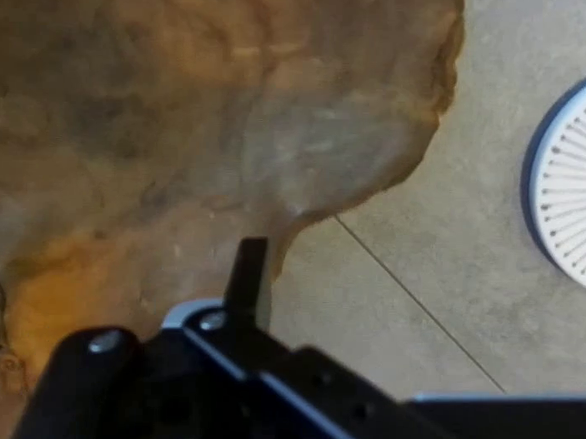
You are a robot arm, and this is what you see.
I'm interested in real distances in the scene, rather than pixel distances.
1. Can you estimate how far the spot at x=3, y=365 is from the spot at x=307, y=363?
184 millimeters.
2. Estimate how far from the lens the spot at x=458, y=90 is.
242 millimeters.
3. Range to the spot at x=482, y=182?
253 millimeters.
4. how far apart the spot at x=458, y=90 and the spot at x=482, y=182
40 millimeters.
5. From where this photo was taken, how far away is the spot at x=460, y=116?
245 millimeters.
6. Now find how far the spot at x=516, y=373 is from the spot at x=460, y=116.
123 millimeters.
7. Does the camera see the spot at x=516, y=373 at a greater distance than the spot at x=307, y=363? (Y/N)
Y.
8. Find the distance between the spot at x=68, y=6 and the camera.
232 millimeters.
